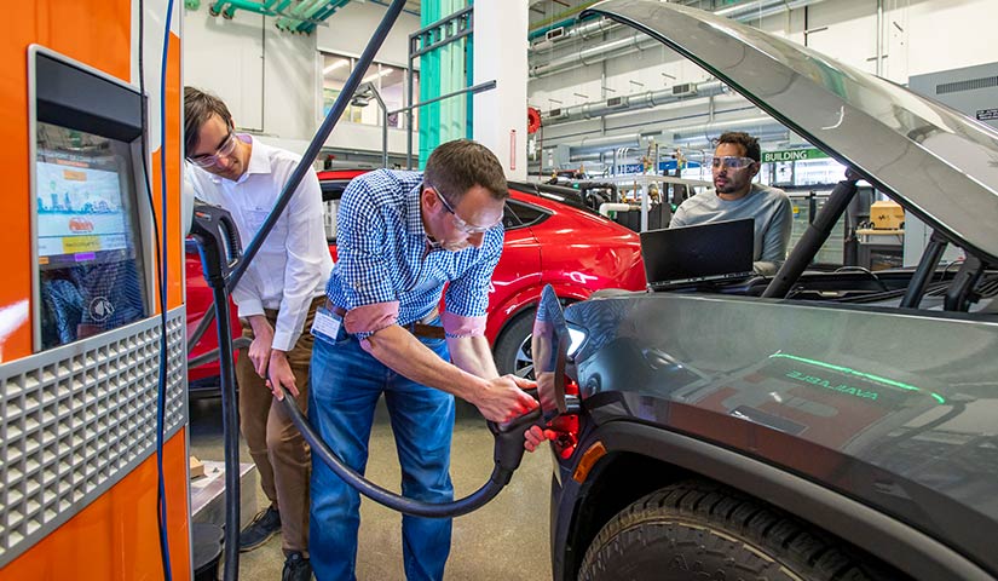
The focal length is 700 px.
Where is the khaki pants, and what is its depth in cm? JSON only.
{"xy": [280, 435], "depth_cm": 244.4}
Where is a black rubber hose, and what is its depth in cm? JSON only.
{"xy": [419, 507], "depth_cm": 199.8}
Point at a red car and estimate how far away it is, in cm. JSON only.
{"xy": [517, 275], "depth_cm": 398.2}
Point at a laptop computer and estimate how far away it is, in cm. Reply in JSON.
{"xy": [698, 253], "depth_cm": 196.8}
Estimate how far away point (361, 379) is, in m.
2.15
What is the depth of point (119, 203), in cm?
130.6
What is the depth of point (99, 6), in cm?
121.8
